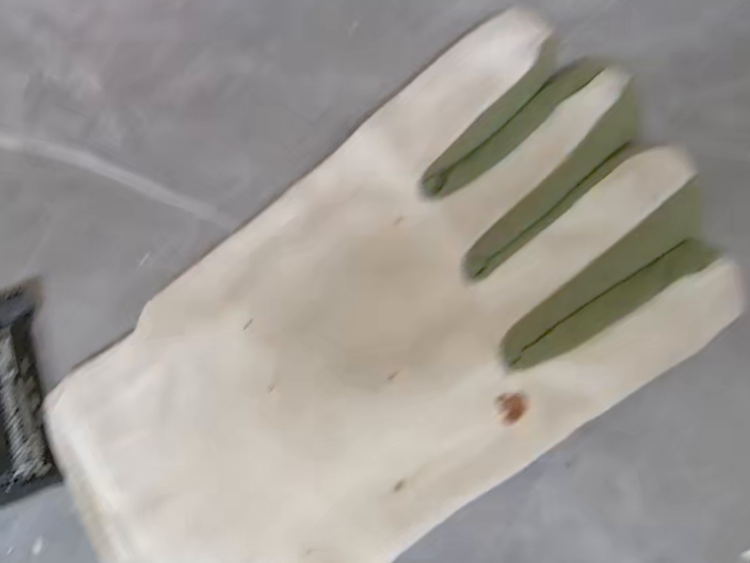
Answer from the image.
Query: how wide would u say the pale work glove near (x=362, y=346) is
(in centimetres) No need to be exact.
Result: 13cm
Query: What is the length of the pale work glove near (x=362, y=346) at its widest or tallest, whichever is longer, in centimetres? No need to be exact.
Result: 25cm
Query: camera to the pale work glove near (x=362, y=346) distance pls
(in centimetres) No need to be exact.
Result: 25cm
